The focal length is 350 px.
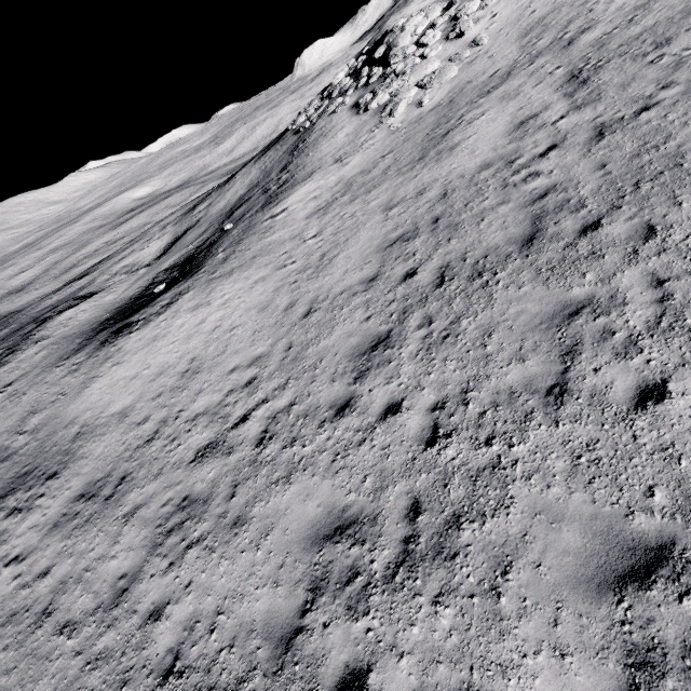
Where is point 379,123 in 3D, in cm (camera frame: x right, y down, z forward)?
(173, -1126, 1753)

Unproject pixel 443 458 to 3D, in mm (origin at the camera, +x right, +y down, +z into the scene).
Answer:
(1696, 1958, 5996)

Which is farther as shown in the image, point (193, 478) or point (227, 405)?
point (227, 405)

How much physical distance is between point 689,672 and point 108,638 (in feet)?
28.7

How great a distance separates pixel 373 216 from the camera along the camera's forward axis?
12.5m

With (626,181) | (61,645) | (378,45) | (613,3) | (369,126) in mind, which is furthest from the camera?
(378,45)

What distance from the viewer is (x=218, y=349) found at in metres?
11.7

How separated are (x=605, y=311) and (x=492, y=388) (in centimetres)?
243

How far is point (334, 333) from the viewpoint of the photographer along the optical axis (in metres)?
9.48

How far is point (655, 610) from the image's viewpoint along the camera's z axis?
3824 mm

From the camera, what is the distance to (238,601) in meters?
5.93

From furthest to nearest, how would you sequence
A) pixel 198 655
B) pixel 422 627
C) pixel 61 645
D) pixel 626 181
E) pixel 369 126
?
pixel 369 126
pixel 626 181
pixel 61 645
pixel 198 655
pixel 422 627

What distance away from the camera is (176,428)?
9945 millimetres

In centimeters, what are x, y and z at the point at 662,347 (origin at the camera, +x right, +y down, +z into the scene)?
(501, 3, 546)

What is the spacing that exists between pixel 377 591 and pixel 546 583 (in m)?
2.31

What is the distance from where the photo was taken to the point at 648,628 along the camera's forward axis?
3.77 meters

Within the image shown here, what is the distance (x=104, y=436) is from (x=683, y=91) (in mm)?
19019

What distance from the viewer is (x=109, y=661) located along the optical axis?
6.20m

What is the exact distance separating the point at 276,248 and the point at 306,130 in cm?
1503

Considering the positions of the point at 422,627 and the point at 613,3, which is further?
the point at 613,3

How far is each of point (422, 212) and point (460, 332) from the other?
5423 millimetres

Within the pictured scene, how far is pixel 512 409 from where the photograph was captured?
19.5 feet
